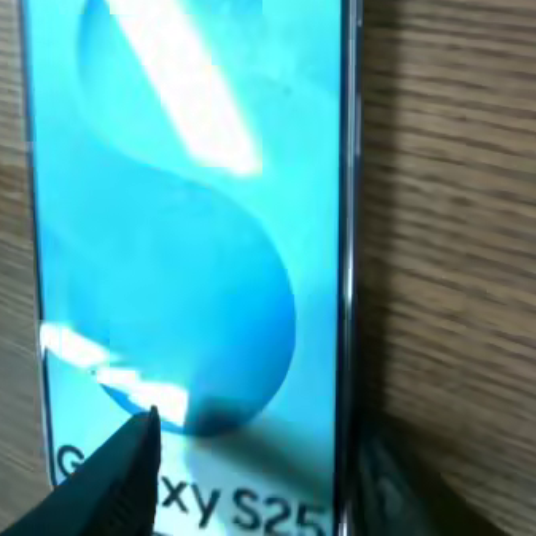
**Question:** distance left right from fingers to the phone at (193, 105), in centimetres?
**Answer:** Left: 1.1cm

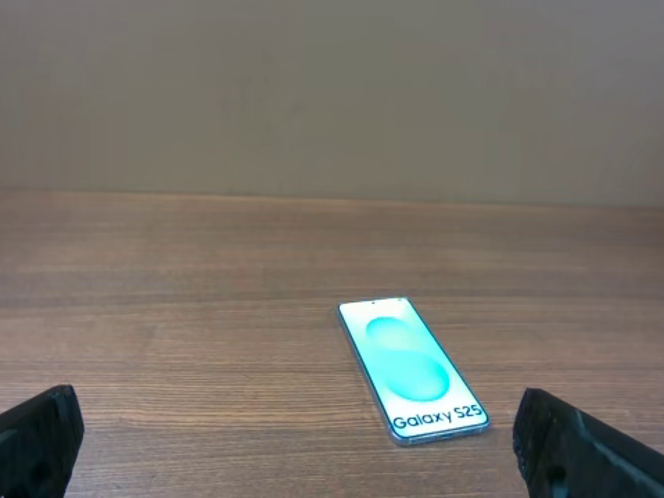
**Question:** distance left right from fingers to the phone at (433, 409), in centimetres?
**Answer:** Right: 8.8cm

